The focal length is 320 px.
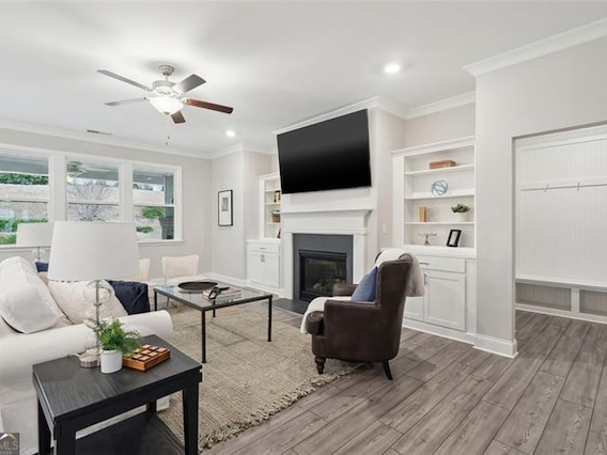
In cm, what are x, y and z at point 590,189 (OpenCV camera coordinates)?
(364, -48, 413)

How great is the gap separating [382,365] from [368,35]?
278 cm

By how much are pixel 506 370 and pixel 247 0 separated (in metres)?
3.53

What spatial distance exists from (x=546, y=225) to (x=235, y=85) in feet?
14.7

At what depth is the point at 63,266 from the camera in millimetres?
1396

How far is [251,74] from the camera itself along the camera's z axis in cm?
328

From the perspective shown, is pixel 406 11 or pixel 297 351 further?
pixel 297 351

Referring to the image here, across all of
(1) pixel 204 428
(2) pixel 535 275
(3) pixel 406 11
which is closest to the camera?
(1) pixel 204 428

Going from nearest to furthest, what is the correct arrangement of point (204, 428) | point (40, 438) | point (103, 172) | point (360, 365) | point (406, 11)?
1. point (40, 438)
2. point (204, 428)
3. point (406, 11)
4. point (360, 365)
5. point (103, 172)

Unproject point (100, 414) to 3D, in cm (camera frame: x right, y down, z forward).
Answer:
(-80, 74, 123)

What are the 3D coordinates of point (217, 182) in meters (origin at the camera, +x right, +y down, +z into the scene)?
(-1.86, -0.98, 6.79)

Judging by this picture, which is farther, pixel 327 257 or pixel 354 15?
pixel 327 257

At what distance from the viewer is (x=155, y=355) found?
1548 mm

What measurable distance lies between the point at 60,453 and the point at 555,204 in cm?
549

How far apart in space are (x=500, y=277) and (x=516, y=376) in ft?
2.85

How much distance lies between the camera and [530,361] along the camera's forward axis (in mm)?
2904

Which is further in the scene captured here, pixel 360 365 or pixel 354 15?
pixel 360 365

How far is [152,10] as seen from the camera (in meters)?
2.26

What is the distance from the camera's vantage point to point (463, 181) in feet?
12.7

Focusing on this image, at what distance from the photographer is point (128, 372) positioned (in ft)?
4.75

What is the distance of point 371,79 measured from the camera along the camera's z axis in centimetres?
343

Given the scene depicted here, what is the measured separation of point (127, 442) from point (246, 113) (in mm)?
3933

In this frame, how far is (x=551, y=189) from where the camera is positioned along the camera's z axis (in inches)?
173
